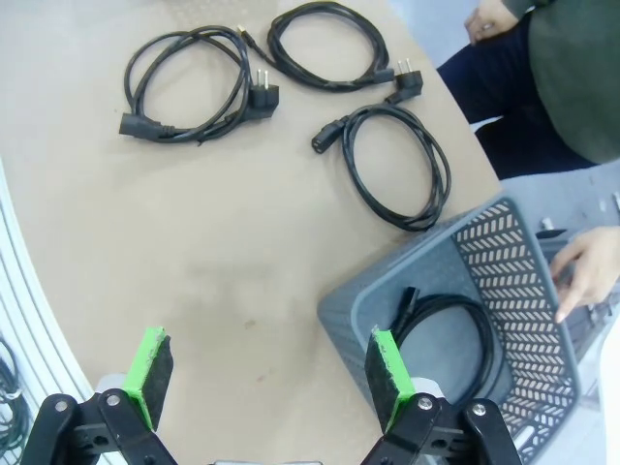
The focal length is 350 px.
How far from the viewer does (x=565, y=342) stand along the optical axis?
1.073ft

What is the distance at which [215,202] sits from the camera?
0.361 meters

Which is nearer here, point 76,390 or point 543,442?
point 543,442

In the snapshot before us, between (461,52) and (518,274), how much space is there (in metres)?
0.602

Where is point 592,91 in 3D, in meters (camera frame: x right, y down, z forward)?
(0.476, -0.255, 0.418)

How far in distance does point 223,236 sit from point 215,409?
0.601ft

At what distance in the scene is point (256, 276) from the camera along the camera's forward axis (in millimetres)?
363

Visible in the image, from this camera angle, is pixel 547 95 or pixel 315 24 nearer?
pixel 315 24

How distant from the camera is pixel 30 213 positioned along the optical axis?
302 mm

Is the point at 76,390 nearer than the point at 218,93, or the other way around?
the point at 218,93

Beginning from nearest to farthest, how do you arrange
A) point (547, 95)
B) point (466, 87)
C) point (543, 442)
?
1. point (543, 442)
2. point (547, 95)
3. point (466, 87)

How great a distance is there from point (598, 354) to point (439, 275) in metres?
0.499

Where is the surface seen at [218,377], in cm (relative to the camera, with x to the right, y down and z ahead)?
(-9.6, 14.0, 33.9)

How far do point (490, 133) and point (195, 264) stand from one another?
74.4 centimetres

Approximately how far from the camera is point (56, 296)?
0.987 ft

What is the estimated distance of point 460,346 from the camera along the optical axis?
0.418 metres

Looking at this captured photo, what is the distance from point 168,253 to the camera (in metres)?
0.342

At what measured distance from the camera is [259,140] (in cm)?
38.3

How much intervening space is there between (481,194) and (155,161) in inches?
16.80

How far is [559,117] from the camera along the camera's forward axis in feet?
1.743

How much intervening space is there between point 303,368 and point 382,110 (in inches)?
12.61

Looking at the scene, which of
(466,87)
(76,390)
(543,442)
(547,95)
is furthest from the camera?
(466,87)

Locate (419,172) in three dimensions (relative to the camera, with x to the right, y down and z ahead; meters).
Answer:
(0.140, -0.089, 0.435)
